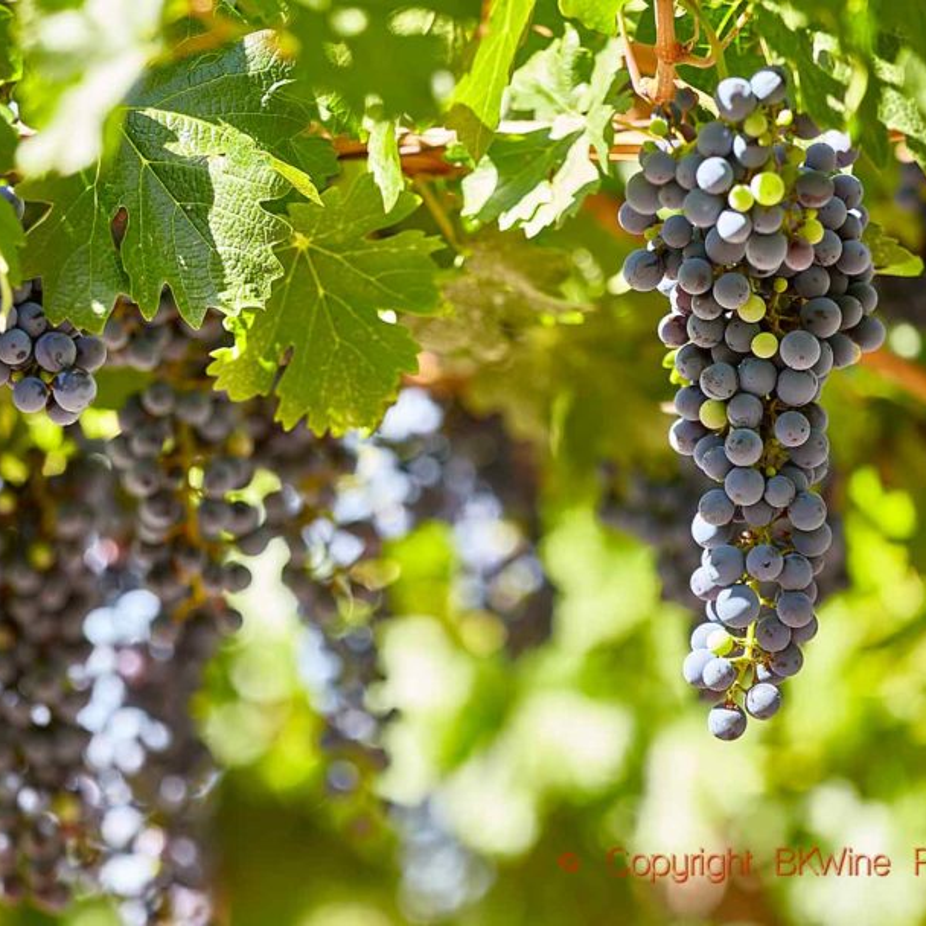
Q1. More than 40 cm between the camera and the vine leaf at [207, 178]?
[a] Yes
[b] No
A1. [a] Yes

Q2. Estimate how far from the lens point [180, 142] is.
[a] 132.5 cm
[b] 27.0 cm
[c] 78.0 cm
[d] 45.9 cm
A2. [c] 78.0 cm

Q3. What's the depth to point [745, 474]?
[a] 72.4 cm
[b] 10.3 cm
[c] 37.8 cm
[d] 19.7 cm
A3. [a] 72.4 cm

Q4. Work out how far point [180, 142] is from the vine leaf at [207, 178].
A4. 1.6 cm

Q5. If you measured straight from point [757, 146] to point [745, 474] with a ruler, what would you get?
[a] 5.0 cm
[b] 2.4 cm
[c] 10.2 cm
A5. [c] 10.2 cm

Q6. How far off is point [757, 146] from whoever took this picture?
[a] 265.0 cm
[b] 171.7 cm
[c] 72.1 cm
[d] 111.2 cm
A6. [c] 72.1 cm

Q7. the depth at point [157, 107]?
[a] 48.0 cm
[b] 78.1 cm
A7. [b] 78.1 cm

